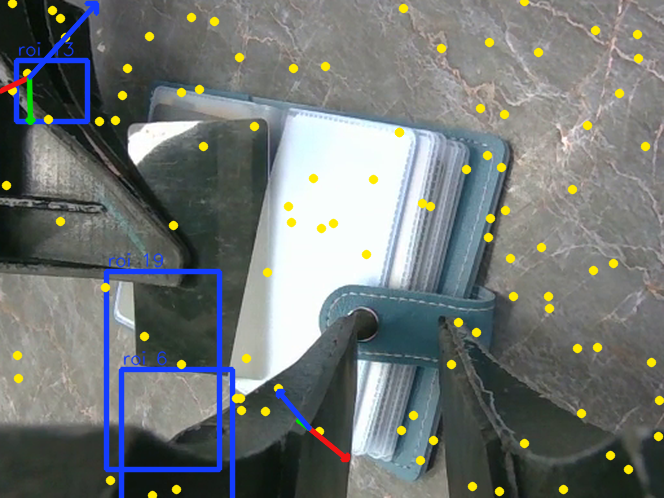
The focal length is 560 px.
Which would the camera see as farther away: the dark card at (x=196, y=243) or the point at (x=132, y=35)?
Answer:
The point at (x=132, y=35)
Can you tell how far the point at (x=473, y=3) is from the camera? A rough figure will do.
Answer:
Around 16 centimeters
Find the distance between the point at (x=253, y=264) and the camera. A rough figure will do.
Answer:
Around 19 centimeters
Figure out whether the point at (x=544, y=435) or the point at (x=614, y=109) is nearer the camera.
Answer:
The point at (x=544, y=435)
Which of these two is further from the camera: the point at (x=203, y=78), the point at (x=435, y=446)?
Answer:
The point at (x=203, y=78)
